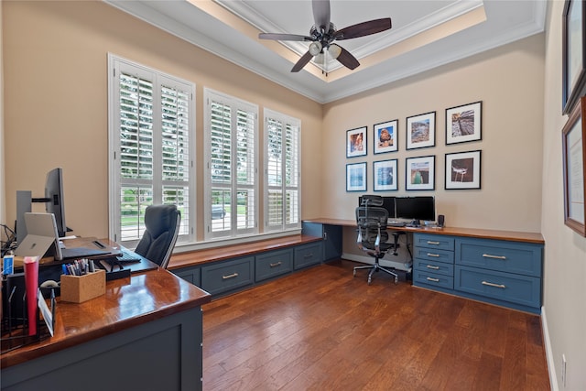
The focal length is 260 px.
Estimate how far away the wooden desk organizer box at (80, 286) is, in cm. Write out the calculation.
Opposite edges: (60, 291), (106, 285)
Real size ≈ 18.8 cm
Size in the image = √((106 - 60)² + (291 - 285)²) = 46 px
Depth = focal length × real size / size in the image = 260 × 18.8 / 46 = 106.3 cm
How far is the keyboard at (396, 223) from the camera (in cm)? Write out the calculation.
Opposite edges: (387, 222), (405, 222)
Real size ≈ 27.1 cm
Size in the image = 405 - 387 = 18 px
Depth = focal length × real size / size in the image = 260 × 27.1 / 18 = 391.4 cm
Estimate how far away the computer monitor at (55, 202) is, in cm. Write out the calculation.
Opposite edges: (54, 168), (59, 237)
Real size ≈ 38.2 cm
Size in the image = √((59 - 54)² + (237 - 168)²) = 69 px
Depth = focal length × real size / size in the image = 260 × 38.2 / 69 = 143.9 cm
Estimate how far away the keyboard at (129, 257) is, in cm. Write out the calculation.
Opposite edges: (116, 257), (141, 257)
Real size ≈ 16.1 cm
Size in the image = 141 - 116 = 25 px
Depth = focal length × real size / size in the image = 260 × 16.1 / 25 = 167.4 cm
